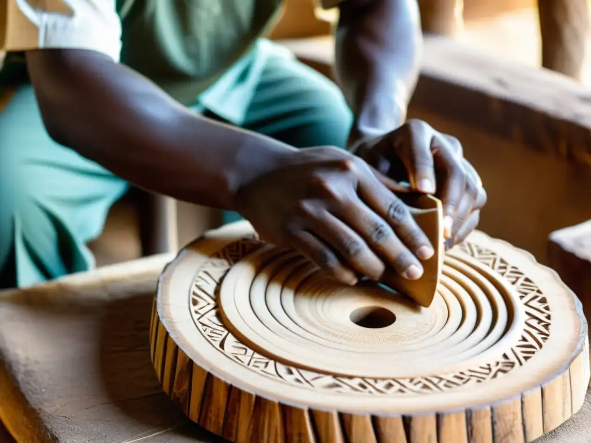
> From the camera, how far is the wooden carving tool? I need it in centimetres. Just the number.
88.5
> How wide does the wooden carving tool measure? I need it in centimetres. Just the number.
5.0
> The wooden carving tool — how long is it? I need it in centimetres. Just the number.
9.0
